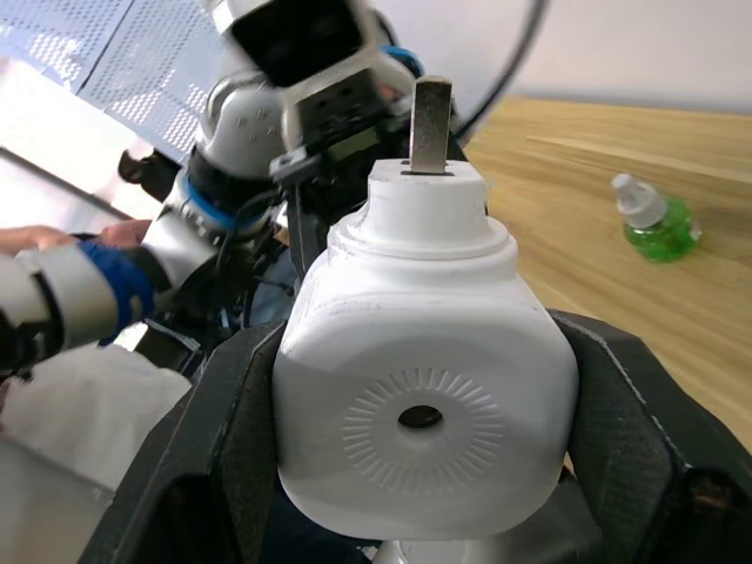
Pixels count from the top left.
Query: Which way should the green bottle at column 662, row 228 slide to reach the farther side edge of the photo, left or right?
Result: Left
Query: Suppose someone pokes the small white cap at column 640, row 205 so it slides right in the picture; does it go toward the centre or away from the centre of the frame?
Result: Away from the centre
Query: Suppose a camera move to centre the green bottle at column 662, row 228 is too small. Which side of centre will the green bottle at column 662, row 228 still be on, left or right?
Result: Right
